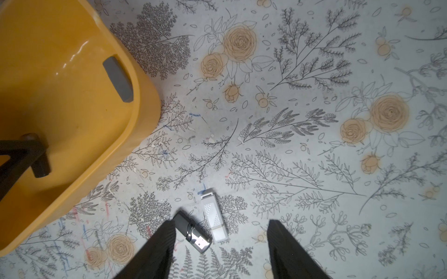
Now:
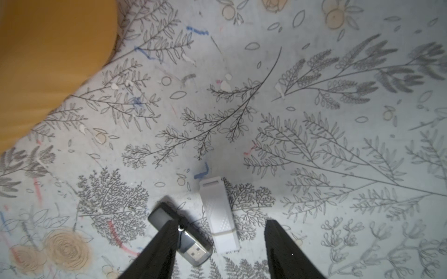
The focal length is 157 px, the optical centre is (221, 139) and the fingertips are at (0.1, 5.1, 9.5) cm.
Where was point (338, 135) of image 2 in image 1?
[277, 161]
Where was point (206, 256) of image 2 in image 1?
[207, 246]
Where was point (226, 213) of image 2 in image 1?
[217, 214]
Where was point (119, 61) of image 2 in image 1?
[155, 132]
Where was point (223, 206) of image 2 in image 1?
[215, 209]
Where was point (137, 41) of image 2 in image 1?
[164, 122]
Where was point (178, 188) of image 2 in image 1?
[188, 201]
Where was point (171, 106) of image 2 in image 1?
[183, 153]
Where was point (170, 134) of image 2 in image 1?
[182, 169]
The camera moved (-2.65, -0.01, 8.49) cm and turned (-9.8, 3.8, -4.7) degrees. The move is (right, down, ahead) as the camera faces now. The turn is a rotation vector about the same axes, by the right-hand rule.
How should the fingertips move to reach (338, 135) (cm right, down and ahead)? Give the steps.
Same point in image 1: (277, 161)
Lens distortion: small
Without the rotation = (277, 161) rotated by (9.8, -3.8, 4.7) degrees = (264, 138)
Parallax in x = 264 - 338 = -74 px
Pixels from centre = 264 - 221 = 43 px
Depth = (focal length × move right - pixels from centre × move ahead) / parallax = (157 × (-2.65) - 43 × 8.49) / (-74) = (-416.05 - 365.07) / (-74) = -781.12 / (-74) = 10.6 cm
Right of the camera = (x - centre x) × depth / focal length = (338 - 221) × 10.6 / 157 = 7.9 cm
Down from the camera = (y - centre y) × depth / focal length = (135 - 139) × 10.6 / 157 = -0.3 cm
Offset = (right, down, depth) - fingertips = (7.9, -0.3, 10.6) - (0.1, 5.1, 9.5) = (7.8, -5.4, 1.1) cm
Between the fingers? no
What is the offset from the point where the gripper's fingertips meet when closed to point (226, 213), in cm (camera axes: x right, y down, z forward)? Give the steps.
Same point in image 1: (217, 214)
Lens distortion: small, but non-square pixels can throw off triangulation
Estimated depth ≈ 11.0 cm
Right of the camera ≈ 0.3 cm
Down from the camera ≈ 4.9 cm
Offset = (right, down, depth) - fingertips = (0.3, 4.9, 11.0) - (0.1, 5.1, 9.5) = (0.2, -0.2, 1.5) cm
Between the fingers? maybe
